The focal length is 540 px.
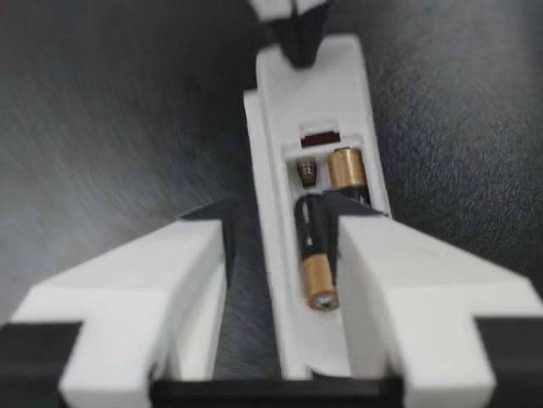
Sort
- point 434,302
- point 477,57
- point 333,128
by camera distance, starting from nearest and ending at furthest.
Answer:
point 434,302
point 333,128
point 477,57

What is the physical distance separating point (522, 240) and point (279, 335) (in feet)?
0.34

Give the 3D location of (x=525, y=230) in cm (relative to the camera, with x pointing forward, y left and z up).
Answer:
(21.5, -10.2, -0.8)

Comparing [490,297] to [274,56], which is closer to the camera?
[490,297]

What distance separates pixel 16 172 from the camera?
0.26m

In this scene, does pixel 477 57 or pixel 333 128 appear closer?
pixel 333 128

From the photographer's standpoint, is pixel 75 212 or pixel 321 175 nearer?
pixel 321 175

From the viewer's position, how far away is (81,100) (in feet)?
0.86

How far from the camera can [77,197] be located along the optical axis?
0.819 feet

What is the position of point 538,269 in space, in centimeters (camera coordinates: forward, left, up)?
(21.0, -10.5, -2.2)

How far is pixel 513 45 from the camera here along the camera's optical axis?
239mm

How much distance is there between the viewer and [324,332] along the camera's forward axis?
196 mm

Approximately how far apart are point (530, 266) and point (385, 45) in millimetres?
115

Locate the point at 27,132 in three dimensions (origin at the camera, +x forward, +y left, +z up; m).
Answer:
(0.262, 0.117, 0.039)

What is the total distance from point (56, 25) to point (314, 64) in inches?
5.63

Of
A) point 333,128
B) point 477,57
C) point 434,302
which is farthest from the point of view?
point 477,57

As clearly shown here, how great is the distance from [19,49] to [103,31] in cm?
4.5

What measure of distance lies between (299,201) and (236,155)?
1.90 inches

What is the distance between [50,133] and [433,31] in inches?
7.32

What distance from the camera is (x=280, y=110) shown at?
0.715ft

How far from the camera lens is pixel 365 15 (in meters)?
0.25

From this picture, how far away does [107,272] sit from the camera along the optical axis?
0.07 m

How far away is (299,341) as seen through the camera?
202mm
